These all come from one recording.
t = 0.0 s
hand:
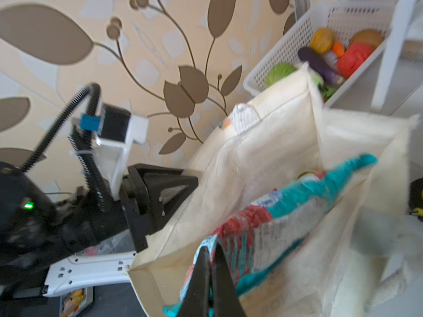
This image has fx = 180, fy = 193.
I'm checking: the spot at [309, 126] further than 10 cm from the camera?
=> yes
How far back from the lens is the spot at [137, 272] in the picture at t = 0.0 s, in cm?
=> Maybe 22.3 cm.
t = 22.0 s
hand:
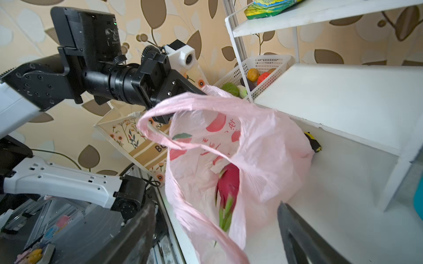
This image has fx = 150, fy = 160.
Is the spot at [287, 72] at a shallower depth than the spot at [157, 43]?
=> yes
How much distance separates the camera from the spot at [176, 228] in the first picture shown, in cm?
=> Looks like 24.2 cm.
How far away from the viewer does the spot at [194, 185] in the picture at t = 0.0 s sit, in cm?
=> It's roughly 25.4 cm from the lens.
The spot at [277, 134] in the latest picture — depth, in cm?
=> It's about 18.6 cm away.
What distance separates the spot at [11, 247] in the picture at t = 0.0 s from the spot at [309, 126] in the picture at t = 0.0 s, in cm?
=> I get 36.7 cm.
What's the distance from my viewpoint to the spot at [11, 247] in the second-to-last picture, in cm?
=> It's 14.1 cm away.
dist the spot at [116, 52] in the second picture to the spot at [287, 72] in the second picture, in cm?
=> Roughly 42.6 cm in a straight line.
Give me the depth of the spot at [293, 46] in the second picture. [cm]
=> The camera is 61.6 cm from the spot at [293, 46] in the second picture.
